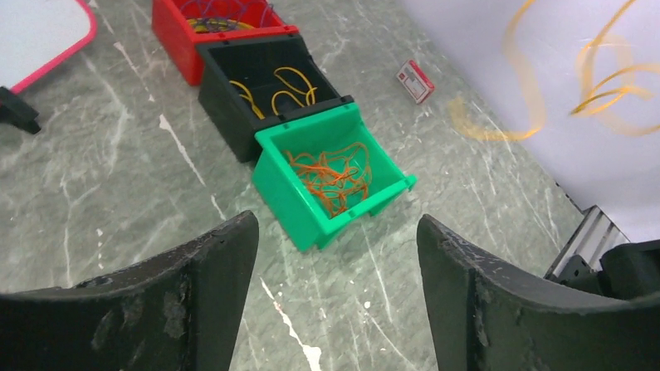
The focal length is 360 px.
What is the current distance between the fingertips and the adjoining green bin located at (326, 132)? 28.3 centimeters in a straight line.
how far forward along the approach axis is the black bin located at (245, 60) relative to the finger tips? Something like 29.1 centimeters.
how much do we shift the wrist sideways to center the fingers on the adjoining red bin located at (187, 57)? Best guess: 18.2 centimeters to the left.
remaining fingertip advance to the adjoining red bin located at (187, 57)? 27.5 centimeters from the fingertips.
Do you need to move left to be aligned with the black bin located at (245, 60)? Yep
